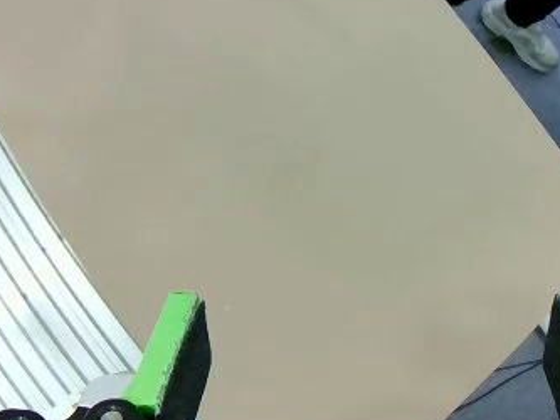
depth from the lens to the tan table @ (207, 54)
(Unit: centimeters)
73.3 centimeters

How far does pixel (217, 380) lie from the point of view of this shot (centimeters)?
67.3 centimeters

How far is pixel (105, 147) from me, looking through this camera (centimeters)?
69.4 centimeters

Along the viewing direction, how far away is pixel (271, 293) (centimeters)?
69.9 centimeters

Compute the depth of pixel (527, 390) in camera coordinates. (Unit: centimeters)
166.1 centimeters

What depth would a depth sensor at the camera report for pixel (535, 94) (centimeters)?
183.2 centimeters

